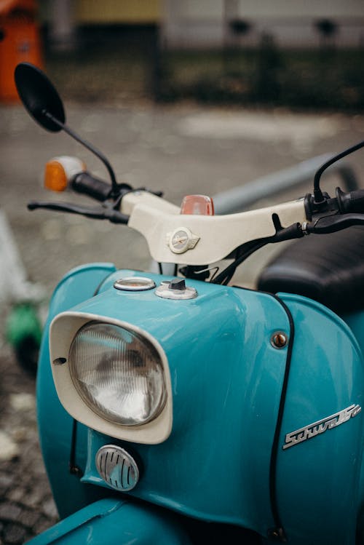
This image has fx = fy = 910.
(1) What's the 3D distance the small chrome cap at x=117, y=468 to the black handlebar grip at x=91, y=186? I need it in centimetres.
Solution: 51.3 centimetres.
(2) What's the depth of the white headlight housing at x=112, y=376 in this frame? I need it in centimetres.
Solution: 121.0 centimetres.
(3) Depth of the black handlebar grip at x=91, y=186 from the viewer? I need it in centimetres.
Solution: 153.6 centimetres.
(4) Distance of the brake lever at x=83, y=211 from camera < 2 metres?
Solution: Yes.
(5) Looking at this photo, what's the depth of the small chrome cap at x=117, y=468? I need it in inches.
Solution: 48.6 inches.
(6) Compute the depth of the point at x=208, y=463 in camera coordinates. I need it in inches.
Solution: 48.3 inches.
